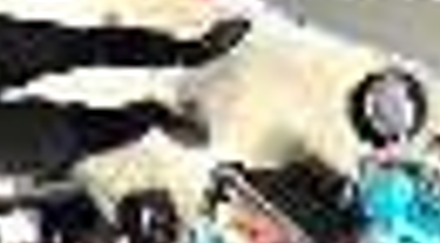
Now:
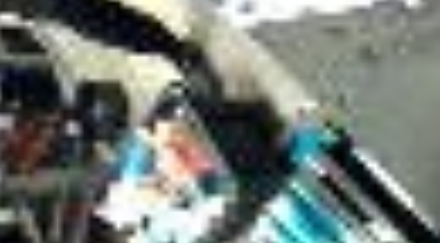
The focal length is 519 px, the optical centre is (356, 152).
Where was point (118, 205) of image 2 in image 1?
out of view
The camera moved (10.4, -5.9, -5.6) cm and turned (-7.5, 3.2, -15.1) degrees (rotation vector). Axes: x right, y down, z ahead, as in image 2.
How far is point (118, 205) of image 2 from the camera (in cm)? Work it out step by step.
Same point in image 1: out of view, so can't triangulate
Estimated depth ≈ 157.6 cm
